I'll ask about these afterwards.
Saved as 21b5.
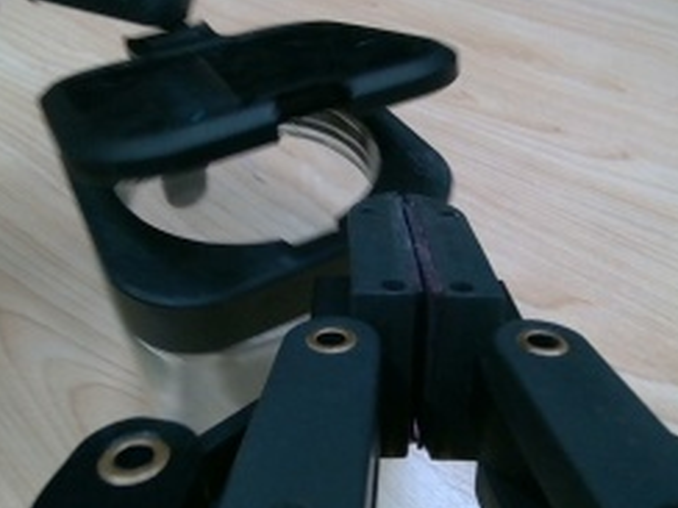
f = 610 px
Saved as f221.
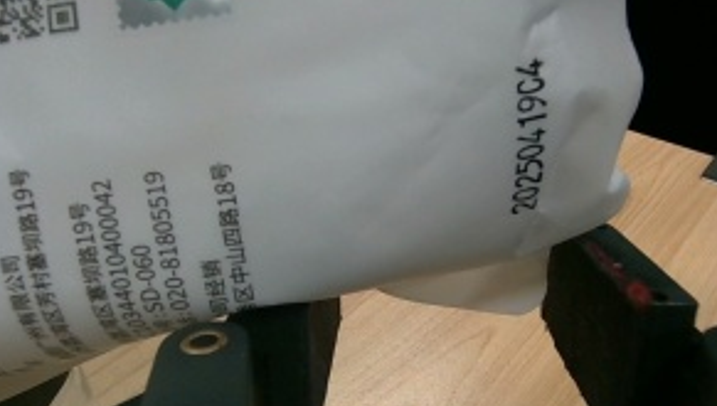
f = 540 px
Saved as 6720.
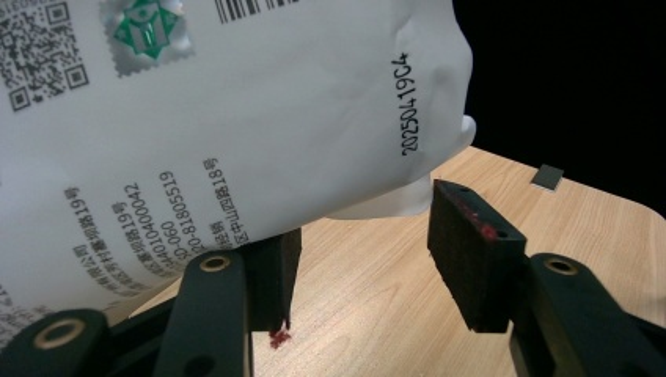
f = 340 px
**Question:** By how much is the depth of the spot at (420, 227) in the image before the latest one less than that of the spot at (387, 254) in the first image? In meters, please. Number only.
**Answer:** 0.026

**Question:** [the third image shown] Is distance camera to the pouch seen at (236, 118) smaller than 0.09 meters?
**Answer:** Yes.

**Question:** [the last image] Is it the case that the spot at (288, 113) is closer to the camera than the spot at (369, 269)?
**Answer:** Yes.

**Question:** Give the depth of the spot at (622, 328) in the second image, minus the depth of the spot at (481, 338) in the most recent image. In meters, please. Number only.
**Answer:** -0.119

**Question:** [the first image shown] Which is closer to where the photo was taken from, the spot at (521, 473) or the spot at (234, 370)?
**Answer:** spot at (521, 473)

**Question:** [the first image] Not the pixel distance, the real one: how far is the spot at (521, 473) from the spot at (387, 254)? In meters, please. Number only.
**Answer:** 0.034

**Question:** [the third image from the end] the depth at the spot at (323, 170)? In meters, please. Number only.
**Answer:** 0.260

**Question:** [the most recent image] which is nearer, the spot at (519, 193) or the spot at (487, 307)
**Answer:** spot at (487, 307)

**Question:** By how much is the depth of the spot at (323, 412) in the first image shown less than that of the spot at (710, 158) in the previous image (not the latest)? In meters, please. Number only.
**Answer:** 0.275

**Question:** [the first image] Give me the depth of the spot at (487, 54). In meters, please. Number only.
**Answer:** 0.334

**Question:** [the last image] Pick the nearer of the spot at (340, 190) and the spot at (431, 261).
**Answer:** spot at (340, 190)

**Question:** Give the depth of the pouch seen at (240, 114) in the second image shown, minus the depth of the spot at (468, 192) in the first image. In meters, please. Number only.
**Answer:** -0.191

